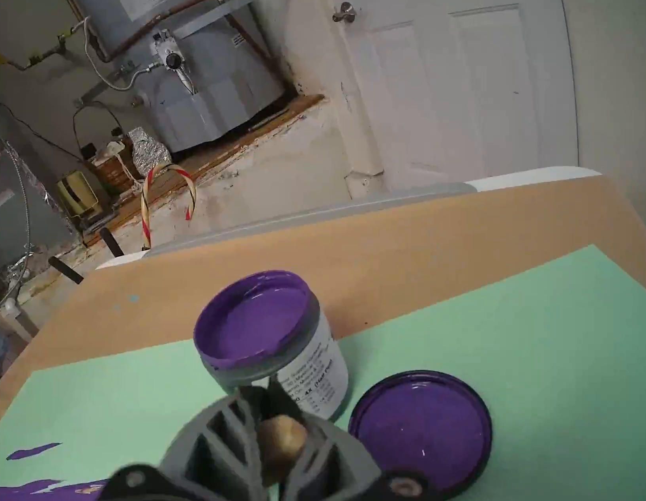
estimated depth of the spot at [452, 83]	119.5 centimetres.
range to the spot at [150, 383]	29.0 centimetres.
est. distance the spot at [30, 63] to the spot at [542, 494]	215.6 centimetres.
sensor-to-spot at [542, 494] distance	15.4 centimetres.
